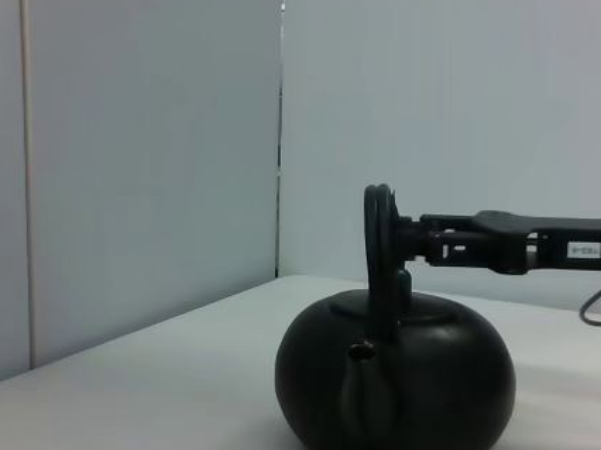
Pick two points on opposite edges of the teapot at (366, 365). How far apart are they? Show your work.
Physical size ≈ 11.2 cm
Endpoints: (289, 424), (453, 301)
Apparent size = √((453 − 289)² + (424 − 301)²) = 205 px
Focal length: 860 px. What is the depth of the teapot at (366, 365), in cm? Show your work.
Distance = focal length × physical size ÷ apparent size = 860 × 11.2 ÷ 205 = 47.0 cm
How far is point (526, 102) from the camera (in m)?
0.836
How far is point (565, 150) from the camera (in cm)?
82.8
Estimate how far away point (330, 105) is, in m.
0.935
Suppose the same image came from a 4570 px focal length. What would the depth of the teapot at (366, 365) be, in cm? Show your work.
Distance = focal length × physical size ÷ apparent size = 4570 × 11.2 ÷ 205 = 249.7 cm
